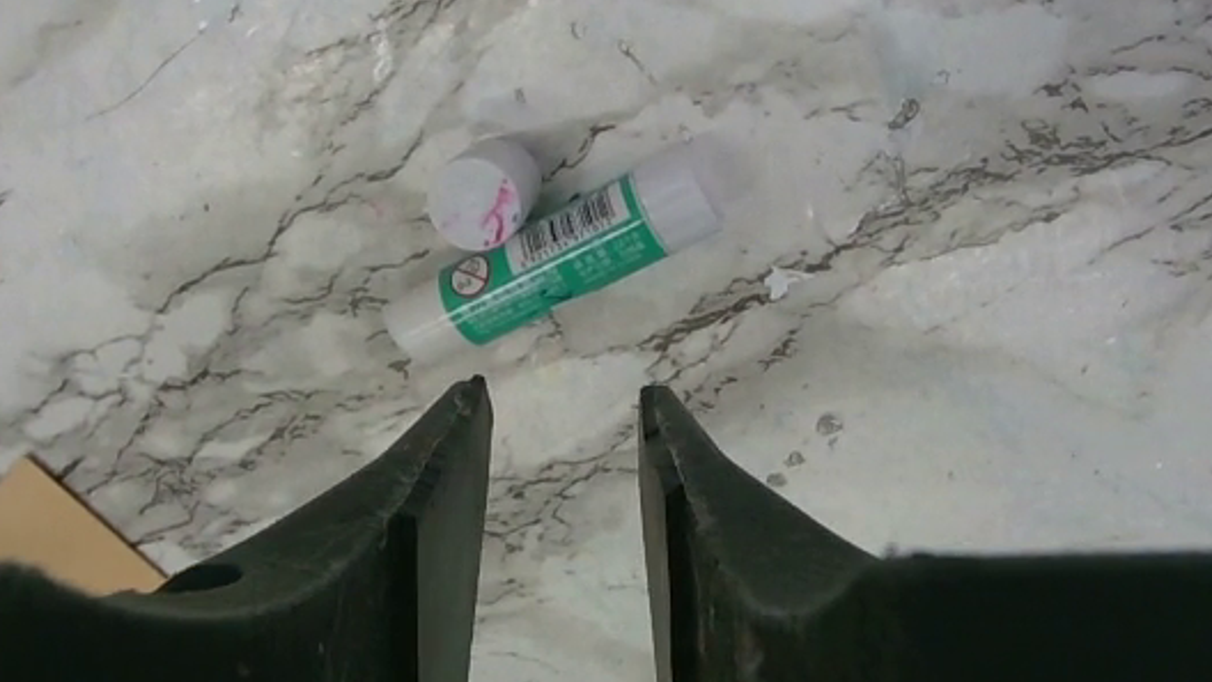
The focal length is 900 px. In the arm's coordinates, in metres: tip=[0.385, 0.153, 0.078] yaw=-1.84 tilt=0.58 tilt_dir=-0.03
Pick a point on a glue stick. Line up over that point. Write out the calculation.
Glue stick: pixel (659, 210)
Where the gripper would land: (614, 294)
Error right in the picture ≈ 0.012 m
Error up in the picture ≈ 0.024 m
Picture right, in the arm's axes = (cos(yaw), sin(yaw)) = (cos(-1.84), sin(-1.84)) = (-0.266, -0.964)
Picture up, in the arm's axes = (-sin(yaw), cos(yaw)) = (0.964, -0.266)
Move = error right × picture right + error up × picture up = 0.012 × (-0.266, -0.964) + 0.024 × (0.964, -0.266) = (0.020, -0.018) m
Goal = tip + move = (0.385, 0.153) + (0.020, -0.018) = (0.405, 0.135) m
Distance to move = √(0.020² + (-0.018)²) = 0.027 m
Already lined up (within 0.02 m)? 0.027 ≥ 0.02, so no
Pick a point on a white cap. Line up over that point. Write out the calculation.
White cap: pixel (485, 191)
Where the gripper would land: (614, 294)
Error right in the picture ≈ -0.022 m
Error up in the picture ≈ 0.028 m
Picture right, in the arm's axes = (cos(yaw), sin(yaw)) = (cos(-1.84), sin(-1.84)) = (-0.266, -0.964)
Picture up, in the arm's axes = (-sin(yaw), cos(yaw)) = (0.964, -0.266)
Move = error right × picture right + error up × picture up = -0.022 × (-0.266, -0.964) + 0.028 × (0.964, -0.266) = (0.033, 0.014) m
Goal = tip + move = (0.385, 0.153) + (0.033, 0.014) = (0.418, 0.167) m
Distance to move = √(0.033² + 0.014²) = 0.036 m
Already lined up (within 0.02 m)? 0.036 ≥ 0.02, so no
